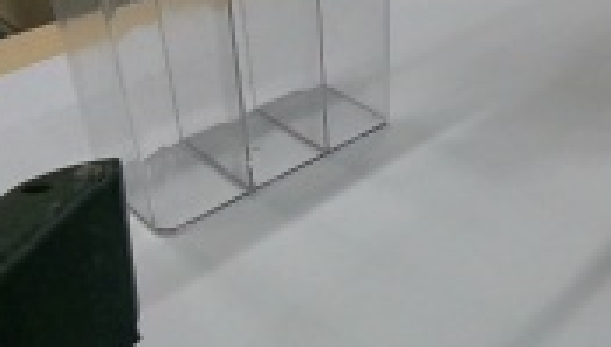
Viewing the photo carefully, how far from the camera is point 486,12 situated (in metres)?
0.48

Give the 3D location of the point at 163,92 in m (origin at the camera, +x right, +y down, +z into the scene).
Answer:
(-0.050, -0.030, 0.286)

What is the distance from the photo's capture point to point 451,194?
0.33 metres

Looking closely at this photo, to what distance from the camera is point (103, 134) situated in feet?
1.05

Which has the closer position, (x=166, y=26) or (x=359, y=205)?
(x=166, y=26)

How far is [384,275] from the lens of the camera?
288mm

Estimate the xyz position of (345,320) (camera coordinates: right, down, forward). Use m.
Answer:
(0.015, 0.051, 0.270)

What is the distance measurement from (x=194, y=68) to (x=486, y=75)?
189 millimetres

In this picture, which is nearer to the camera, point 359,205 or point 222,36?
point 222,36

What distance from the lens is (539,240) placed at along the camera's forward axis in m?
0.30

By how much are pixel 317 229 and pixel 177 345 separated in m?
0.07

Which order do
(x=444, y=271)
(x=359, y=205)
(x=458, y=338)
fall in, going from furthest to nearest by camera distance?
(x=359, y=205)
(x=444, y=271)
(x=458, y=338)

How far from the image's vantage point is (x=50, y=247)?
8.0cm

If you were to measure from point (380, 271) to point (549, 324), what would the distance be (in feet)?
0.21

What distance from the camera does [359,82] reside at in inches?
13.66

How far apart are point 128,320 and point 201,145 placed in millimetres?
212

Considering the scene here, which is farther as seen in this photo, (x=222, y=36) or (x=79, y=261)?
(x=222, y=36)

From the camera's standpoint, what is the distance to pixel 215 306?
0.921 ft

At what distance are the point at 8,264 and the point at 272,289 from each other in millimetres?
216

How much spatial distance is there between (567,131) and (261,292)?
0.17 m

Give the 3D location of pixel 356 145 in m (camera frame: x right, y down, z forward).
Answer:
(0.025, -0.014, 0.364)

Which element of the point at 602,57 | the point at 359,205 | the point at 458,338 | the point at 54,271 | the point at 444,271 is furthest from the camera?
the point at 602,57

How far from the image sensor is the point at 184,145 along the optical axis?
0.30 meters
